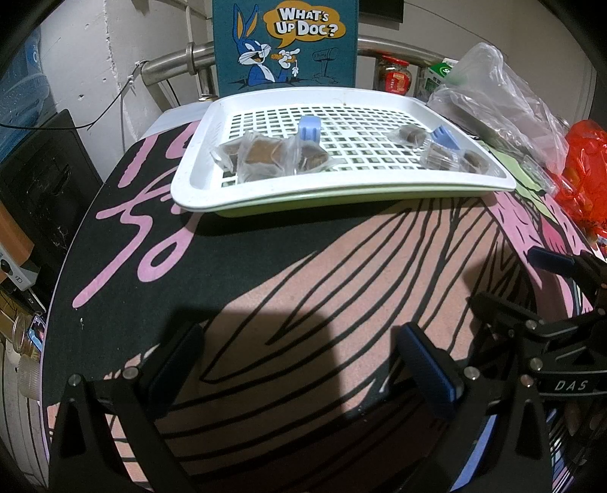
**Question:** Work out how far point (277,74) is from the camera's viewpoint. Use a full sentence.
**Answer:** The range from the camera to point (277,74) is 12.7 in.

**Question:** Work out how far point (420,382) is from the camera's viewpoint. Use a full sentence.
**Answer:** The range from the camera to point (420,382) is 3.1 in.

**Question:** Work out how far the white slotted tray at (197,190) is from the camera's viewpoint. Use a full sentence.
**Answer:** The range from the camera to the white slotted tray at (197,190) is 5.0 in.

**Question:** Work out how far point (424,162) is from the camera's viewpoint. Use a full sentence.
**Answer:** The range from the camera to point (424,162) is 7.3 in.

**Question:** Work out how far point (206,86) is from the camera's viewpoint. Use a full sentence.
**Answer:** The range from the camera to point (206,86) is 14.8 in.

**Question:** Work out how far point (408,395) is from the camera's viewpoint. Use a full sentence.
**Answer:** The range from the camera to point (408,395) is 3.6 in.

